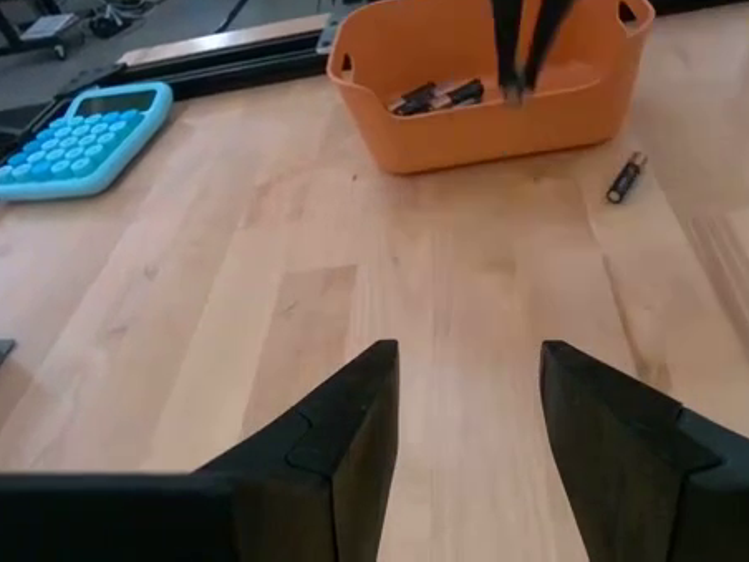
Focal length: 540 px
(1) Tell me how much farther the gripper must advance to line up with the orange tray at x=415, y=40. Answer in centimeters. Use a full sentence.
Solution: Looking down the gripper's axis, the fingertips are behind the orange tray at x=415, y=40 by 35.9 cm.
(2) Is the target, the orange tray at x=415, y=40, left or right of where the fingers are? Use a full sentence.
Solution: To bring the tool in line with the orange tray at x=415, y=40, nudge it left.
